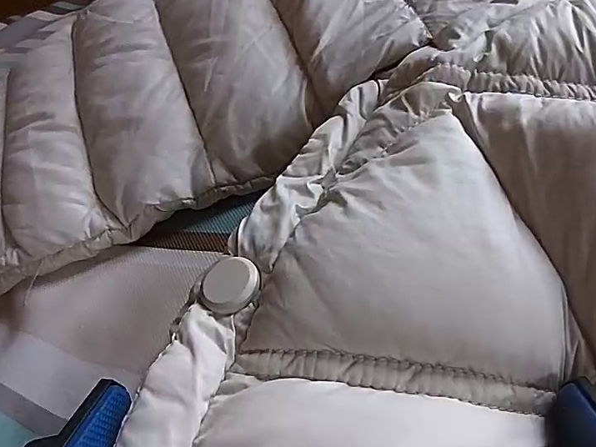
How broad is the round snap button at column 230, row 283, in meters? 0.014 meters
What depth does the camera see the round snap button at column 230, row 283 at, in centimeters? 11.4 centimeters
